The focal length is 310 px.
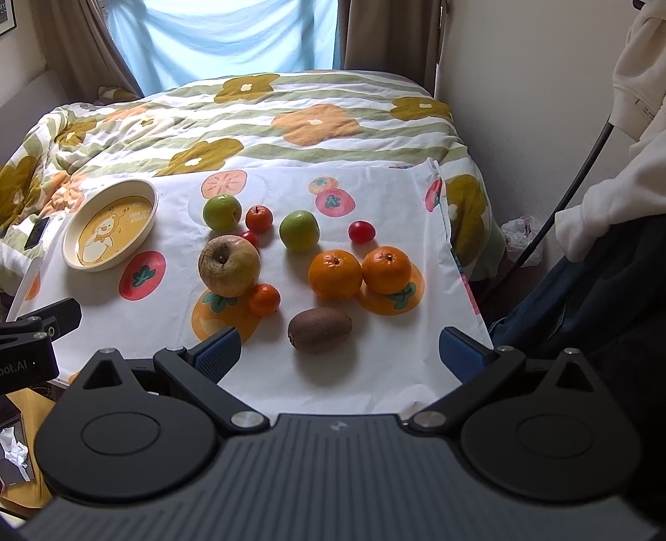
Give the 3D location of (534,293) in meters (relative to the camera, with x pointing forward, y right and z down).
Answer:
(0.360, 0.269, 0.049)

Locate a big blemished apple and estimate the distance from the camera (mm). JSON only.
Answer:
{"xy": [229, 265], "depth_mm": 319}

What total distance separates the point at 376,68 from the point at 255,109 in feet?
2.389

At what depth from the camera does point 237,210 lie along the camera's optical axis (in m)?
0.408

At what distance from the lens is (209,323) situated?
336mm

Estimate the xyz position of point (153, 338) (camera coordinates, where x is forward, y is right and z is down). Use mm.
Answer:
(318, -222, 97)

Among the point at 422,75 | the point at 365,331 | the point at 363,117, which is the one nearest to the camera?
the point at 365,331

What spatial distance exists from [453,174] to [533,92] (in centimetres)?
38.9

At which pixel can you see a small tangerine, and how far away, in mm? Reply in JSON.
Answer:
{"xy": [264, 298], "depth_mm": 328}

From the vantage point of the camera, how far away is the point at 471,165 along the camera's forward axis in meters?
0.771

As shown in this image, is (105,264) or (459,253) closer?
(105,264)

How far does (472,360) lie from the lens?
101mm

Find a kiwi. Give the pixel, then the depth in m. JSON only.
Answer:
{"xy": [319, 330], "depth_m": 0.302}

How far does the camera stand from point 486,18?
772mm

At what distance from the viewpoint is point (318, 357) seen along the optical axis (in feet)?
1.038

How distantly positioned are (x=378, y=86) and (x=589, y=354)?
121.1 cm

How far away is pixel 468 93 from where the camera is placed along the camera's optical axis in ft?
3.483

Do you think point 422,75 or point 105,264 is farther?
point 422,75

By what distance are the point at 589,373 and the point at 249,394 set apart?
0.975 feet

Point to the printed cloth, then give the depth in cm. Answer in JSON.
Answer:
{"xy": [375, 353], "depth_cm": 32.0}

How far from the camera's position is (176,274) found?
0.376 m
